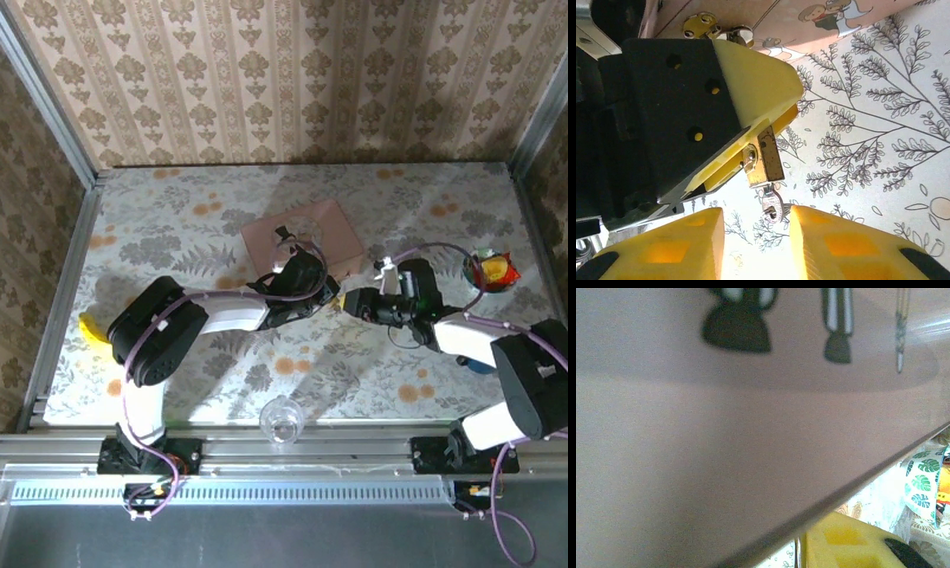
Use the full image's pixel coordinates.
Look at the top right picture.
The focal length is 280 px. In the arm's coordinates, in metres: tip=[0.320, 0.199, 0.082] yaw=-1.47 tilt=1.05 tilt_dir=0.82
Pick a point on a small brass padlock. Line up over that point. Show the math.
Small brass padlock: pixel (764, 158)
Spot straight below the gripper: (861, 210)
Gap right in the image ~ -0.008 m
Gap up in the image ~ 0.022 m
Image right, in the arm's axes = (cos(yaw), sin(yaw)) = (cos(-1.47), sin(-1.47)) = (0.101, -0.995)
Image up, in the arm's axes = (-sin(yaw), cos(yaw)) = (0.995, 0.101)
Move = gap right * image right + gap up * image up = -0.008 * (0.101, -0.995) + 0.022 * (0.995, 0.101) = (0.021, 0.010) m
New position = tip + move = (0.320, 0.199) + (0.021, 0.010) = (0.341, 0.209) m
Distance to move = sqrt(0.021**2 + 0.010**2) = 0.023 m
Lined up before moving (within 0.02 m)? 0.023 >= 0.02, so no
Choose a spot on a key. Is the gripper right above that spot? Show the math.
Key: pixel (771, 202)
Spot straight below the gripper: (861, 210)
Gap right in the image ~ -0.064 m
Gap up in the image ~ 0.003 m
Image right, in the arm's axes = (cos(yaw), sin(yaw)) = (cos(-1.47), sin(-1.47)) = (0.101, -0.995)
Image up, in the arm's axes = (-sin(yaw), cos(yaw)) = (0.995, 0.101)
Move = gap right * image right + gap up * image up = -0.064 * (0.101, -0.995) + 0.003 * (0.995, 0.101) = (-0.003, 0.064) m
New position = tip + move = (0.320, 0.199) + (-0.003, 0.064) = (0.317, 0.263) m
Distance to move = sqrt((-0.003)**2 + 0.064**2) = 0.064 m
Lined up (within 0.02 m)? 0.064 >= 0.02, so no
